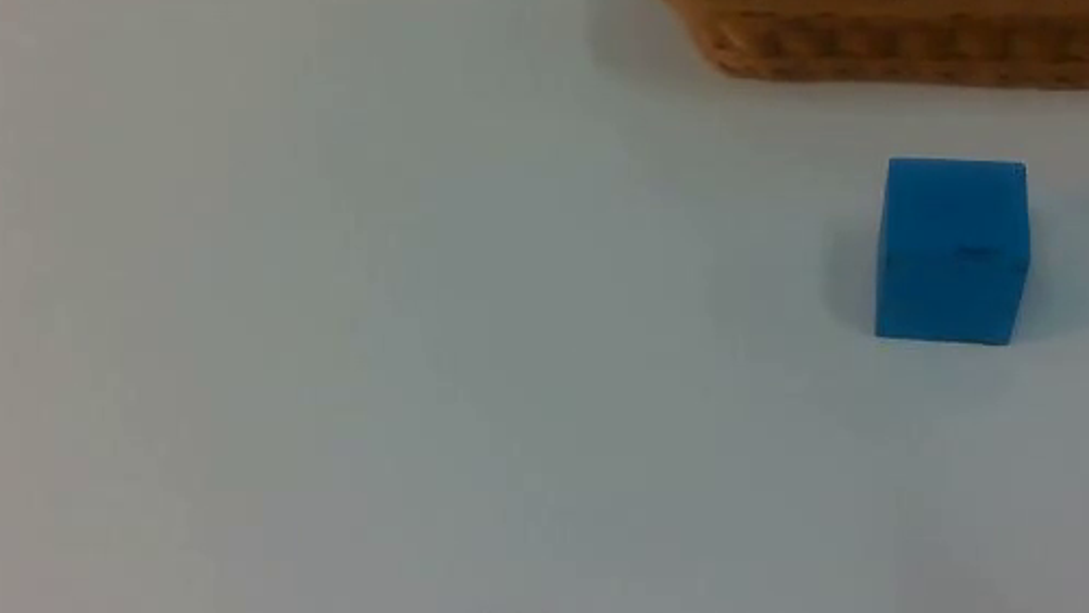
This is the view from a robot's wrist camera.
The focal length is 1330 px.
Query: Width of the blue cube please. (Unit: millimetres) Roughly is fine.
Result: approximately 50 mm
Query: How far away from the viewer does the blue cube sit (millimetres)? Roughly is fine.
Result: approximately 473 mm
